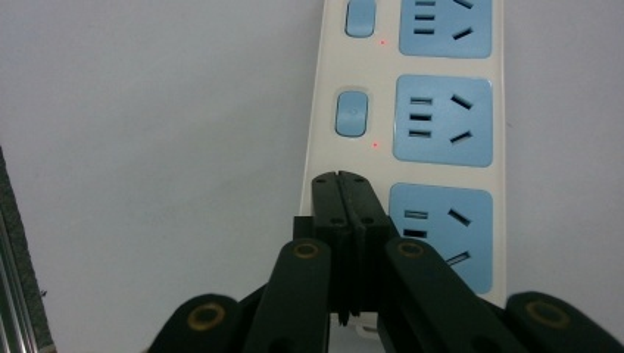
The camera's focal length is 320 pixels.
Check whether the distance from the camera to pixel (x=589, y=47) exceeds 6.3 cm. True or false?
True

